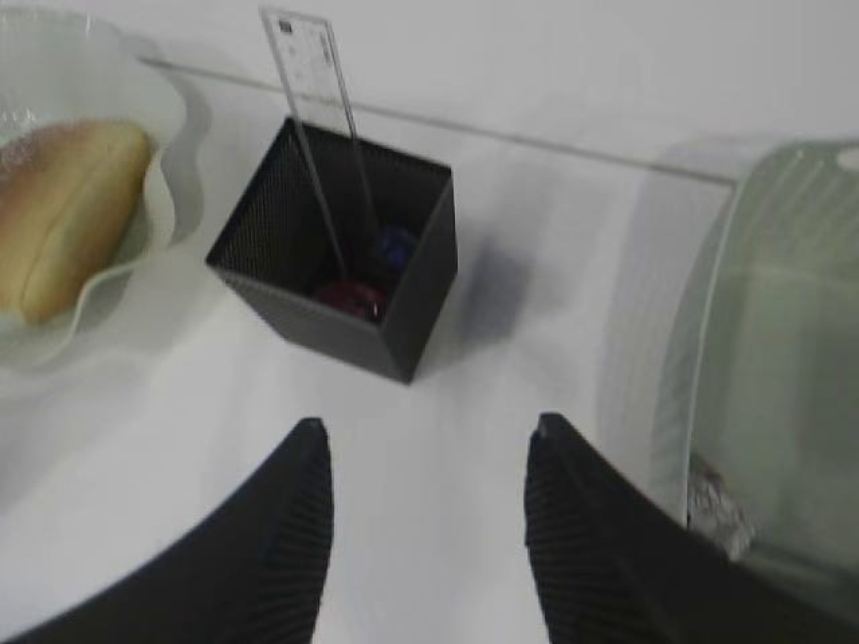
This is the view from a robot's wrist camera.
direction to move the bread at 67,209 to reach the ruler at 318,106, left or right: right
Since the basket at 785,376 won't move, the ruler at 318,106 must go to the right in the image to meet it.
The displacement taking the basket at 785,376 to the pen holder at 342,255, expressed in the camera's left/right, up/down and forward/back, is 21.9 cm left, 6.0 cm up and 1.8 cm forward.
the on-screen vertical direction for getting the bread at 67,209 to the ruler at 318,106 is up
